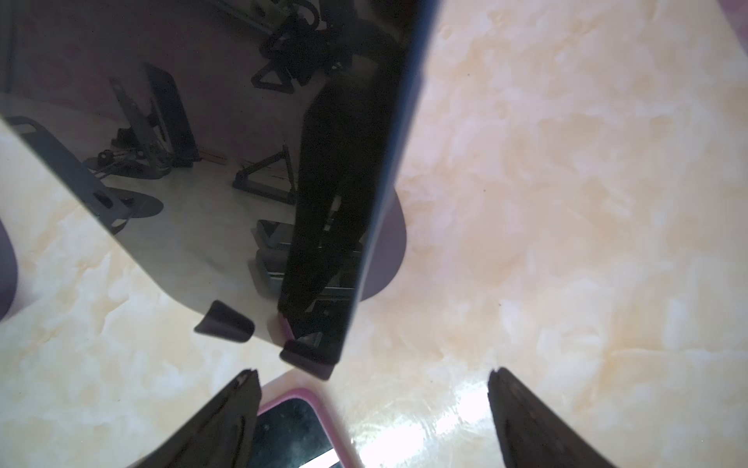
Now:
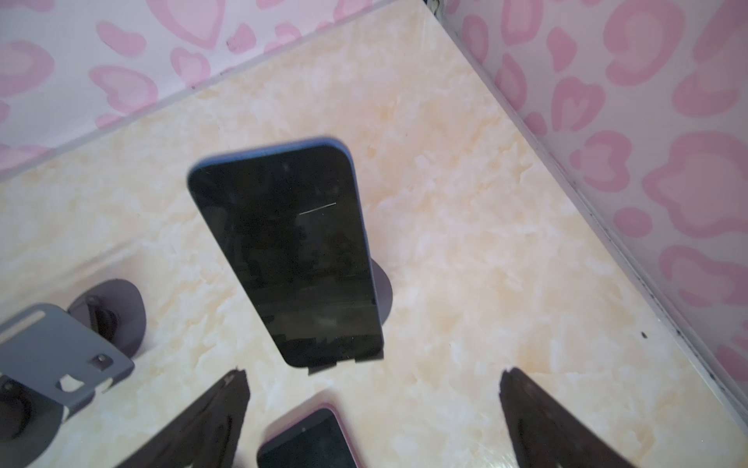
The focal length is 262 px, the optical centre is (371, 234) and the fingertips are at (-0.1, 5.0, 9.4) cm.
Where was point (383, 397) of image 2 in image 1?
[391, 380]
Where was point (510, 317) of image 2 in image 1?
[606, 262]
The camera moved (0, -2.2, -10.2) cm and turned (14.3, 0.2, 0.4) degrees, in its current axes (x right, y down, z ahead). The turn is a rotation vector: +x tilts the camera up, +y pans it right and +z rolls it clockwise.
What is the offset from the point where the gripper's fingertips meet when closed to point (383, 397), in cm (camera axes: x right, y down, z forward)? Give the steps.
In image 1: (391, 380)
Lens distortion: small
Without the rotation = (391, 380) rotated by (-14.3, -0.2, -0.4) degrees = (396, 482)
Parallax in y = 482 - 397 = 85 px
Pixels from centre = 482 - 234 = 248 px
Depth = (focal length * move down - pixels from centre * move ahead) / parallax = (262 * (-2.2) - 248 * (-10.2)) / 85 = (-576.4 - (-2529.6)) / 85 = 1953.2 / 85 = 23.0 cm
Right of the camera ≈ 1.0 cm
Down from the camera ≈ 13.5 cm
Offset = (right, down, depth) - fingertips = (1.0, 13.5, 23.0) - (-0.1, 5.0, 9.4) = (1.1, 8.5, 13.6) cm
Between the fingers? no
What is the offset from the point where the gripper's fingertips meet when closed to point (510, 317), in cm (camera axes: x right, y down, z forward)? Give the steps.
In image 1: (606, 262)
Lens distortion: small
Without the rotation = (606, 262) rotated by (-14.3, -0.2, -0.4) degrees = (619, 329)
Parallax in x = 619 - 510 = 109 px
Pixels from centre = 619 - 371 = 248 px
Depth = (focal length * move right - pixels from centre * move ahead) / parallax = (262 * 0 - 248 * (-10.2)) / 109 = (0 - (-2529.6)) / 109 = 2529.6 / 109 = 23.2 cm
Right of the camera ≈ 12.3 cm
Down from the camera ≈ 6.9 cm
Offset = (right, down, depth) - fingertips = (12.3, 6.9, 23.2) - (-0.1, 5.0, 9.4) = (12.4, 1.9, 13.8) cm
Between the fingers? no
